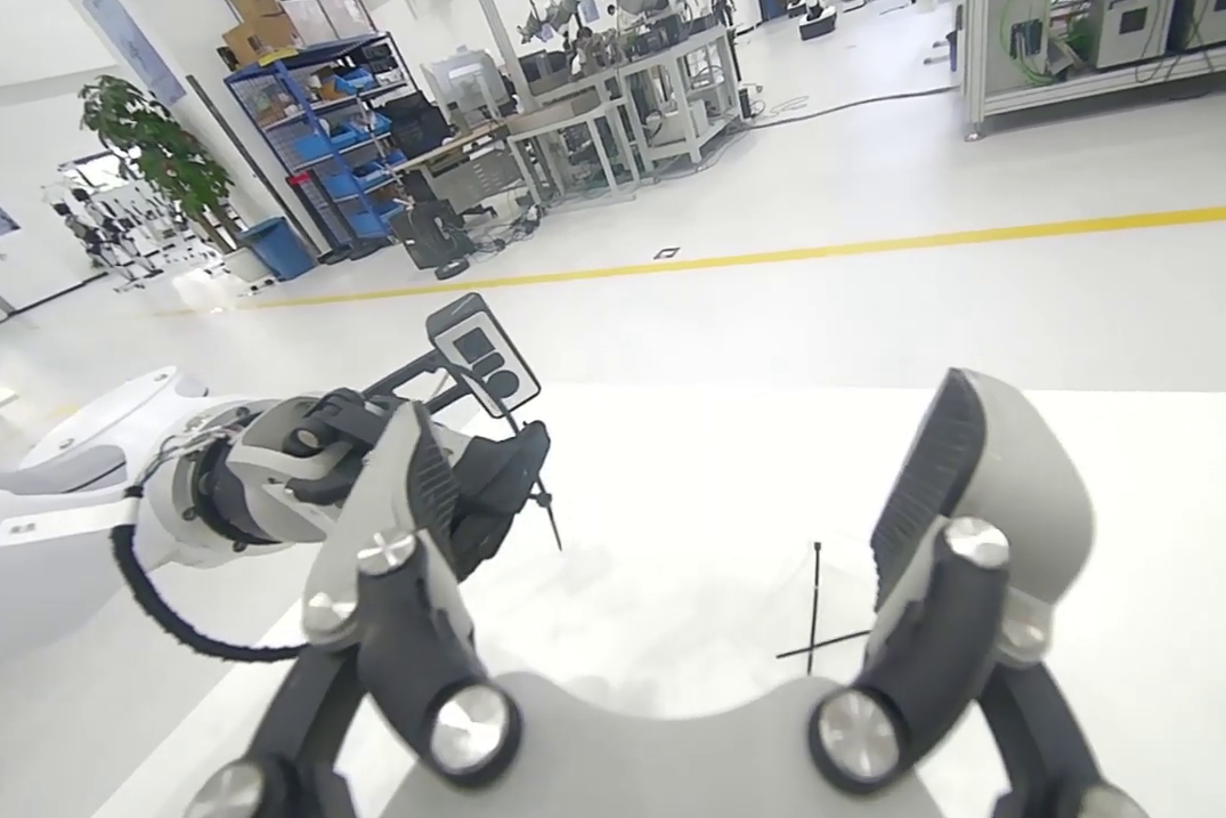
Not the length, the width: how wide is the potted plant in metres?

Roughly 0.53 m

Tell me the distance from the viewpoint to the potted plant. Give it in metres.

Roughly 3.94 m

